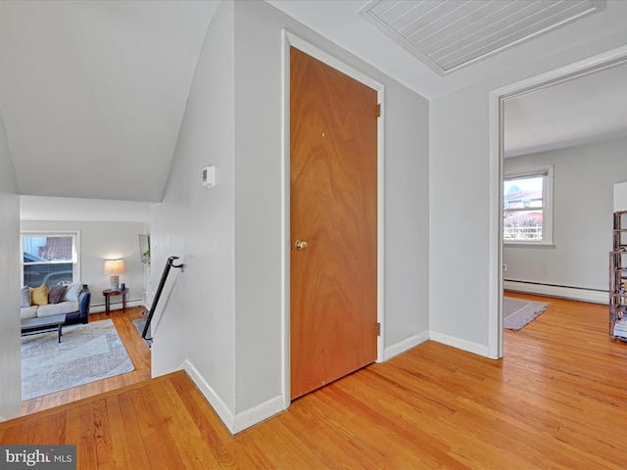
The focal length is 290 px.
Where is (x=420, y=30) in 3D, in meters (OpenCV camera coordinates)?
(0.66, -1.25, 1.79)

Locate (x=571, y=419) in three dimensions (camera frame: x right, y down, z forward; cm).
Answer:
(138, 98, 156)

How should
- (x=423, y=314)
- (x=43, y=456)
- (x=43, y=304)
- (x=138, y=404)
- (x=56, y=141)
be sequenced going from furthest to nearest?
(x=43, y=304) > (x=423, y=314) > (x=56, y=141) > (x=138, y=404) > (x=43, y=456)

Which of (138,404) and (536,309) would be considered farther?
(536,309)

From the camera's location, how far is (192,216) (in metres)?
2.05

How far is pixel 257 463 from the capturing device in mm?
1263

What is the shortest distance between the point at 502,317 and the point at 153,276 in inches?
139

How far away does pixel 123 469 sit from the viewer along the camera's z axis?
4.01 feet

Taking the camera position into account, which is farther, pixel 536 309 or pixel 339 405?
pixel 536 309

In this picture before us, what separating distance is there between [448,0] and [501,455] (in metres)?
2.26

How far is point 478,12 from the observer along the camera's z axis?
5.42ft

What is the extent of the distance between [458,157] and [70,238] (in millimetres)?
8337

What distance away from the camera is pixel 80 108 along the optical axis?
1877mm

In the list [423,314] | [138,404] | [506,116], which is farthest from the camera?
[506,116]

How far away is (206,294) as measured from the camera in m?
1.80

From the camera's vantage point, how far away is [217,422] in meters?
1.52

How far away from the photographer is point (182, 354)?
7.48 feet

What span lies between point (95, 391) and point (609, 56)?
6.65 metres

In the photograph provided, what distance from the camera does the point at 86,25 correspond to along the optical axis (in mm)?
1555

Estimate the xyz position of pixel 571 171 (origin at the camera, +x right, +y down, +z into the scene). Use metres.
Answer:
(3.85, -0.94, 4.36)

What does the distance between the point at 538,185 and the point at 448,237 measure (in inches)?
132

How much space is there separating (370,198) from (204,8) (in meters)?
1.51

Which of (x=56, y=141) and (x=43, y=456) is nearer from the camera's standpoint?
(x=43, y=456)
